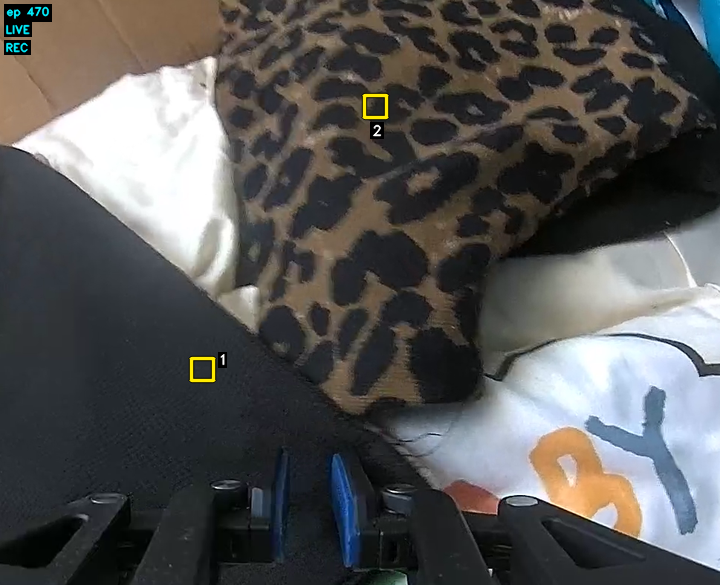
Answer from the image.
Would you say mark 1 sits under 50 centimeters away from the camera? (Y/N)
Y
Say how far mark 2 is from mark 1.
12.0 centimeters
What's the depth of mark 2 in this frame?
20.4 centimeters
